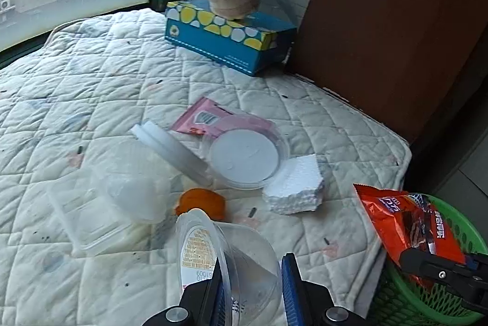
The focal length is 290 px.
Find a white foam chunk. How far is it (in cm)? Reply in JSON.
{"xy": [295, 186], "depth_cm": 29.4}
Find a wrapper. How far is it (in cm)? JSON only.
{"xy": [410, 226], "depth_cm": 20.5}
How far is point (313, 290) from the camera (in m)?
0.099
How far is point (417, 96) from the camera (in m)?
0.437
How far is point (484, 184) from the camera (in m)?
0.625
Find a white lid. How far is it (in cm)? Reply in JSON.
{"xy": [170, 151], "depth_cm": 22.8}
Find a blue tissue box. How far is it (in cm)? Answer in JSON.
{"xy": [231, 36], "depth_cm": 44.3}
